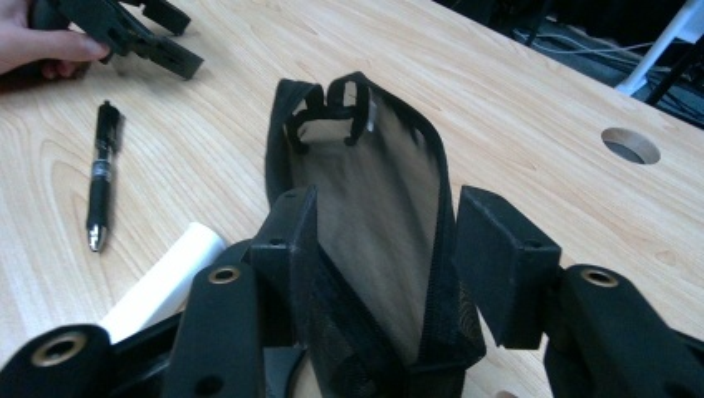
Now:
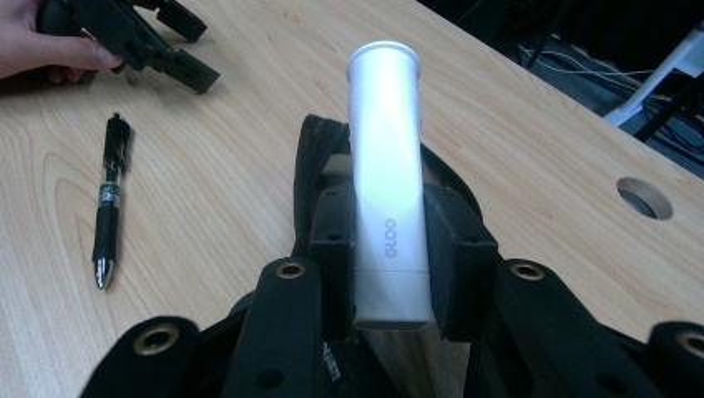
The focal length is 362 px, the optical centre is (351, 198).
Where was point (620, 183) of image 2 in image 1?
[605, 134]
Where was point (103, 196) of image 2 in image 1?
[95, 172]
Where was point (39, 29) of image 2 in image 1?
[30, 26]
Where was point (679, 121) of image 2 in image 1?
[687, 92]
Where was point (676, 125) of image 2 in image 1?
[683, 95]
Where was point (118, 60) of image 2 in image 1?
[105, 50]
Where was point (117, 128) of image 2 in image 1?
[107, 113]
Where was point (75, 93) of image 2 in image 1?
[68, 87]
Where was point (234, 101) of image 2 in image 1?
[219, 85]
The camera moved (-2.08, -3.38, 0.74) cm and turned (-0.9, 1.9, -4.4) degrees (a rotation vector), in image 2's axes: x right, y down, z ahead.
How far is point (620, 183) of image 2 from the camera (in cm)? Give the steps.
In image 1: (605, 134)
Lens distortion: small
Corrected for the turn = (605, 134) rotated by (0.9, -1.9, 4.4) degrees = (592, 148)
Parallax in y = 148 - 183 = -35 px
Pixels from centre = 148 - 198 = -50 px
Depth = (focal length * move down - pixels from centre * move ahead) / parallax = (362 * (-3.38) - (-50) * 0.74) / (-35) = (-1223.56 - (-37)) / (-35) = -1186.56 / (-35) = 33.9 cm
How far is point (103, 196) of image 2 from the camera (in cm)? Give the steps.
In image 1: (95, 172)
Lens distortion: small
Corrected for the turn = (95, 172) rotated by (0.9, -1.9, 4.4) degrees = (79, 145)
Parallax in y = 145 - 196 = -51 px
Pixels from centre = 145 - 198 = -53 px
Depth = (focal length * move down - pixels from centre * move ahead) / parallax = (362 * (-3.38) - (-53) * 0.74) / (-51) = (-1223.56 - (-39.22)) / (-51) = -1184.34 / (-51) = 23.2 cm
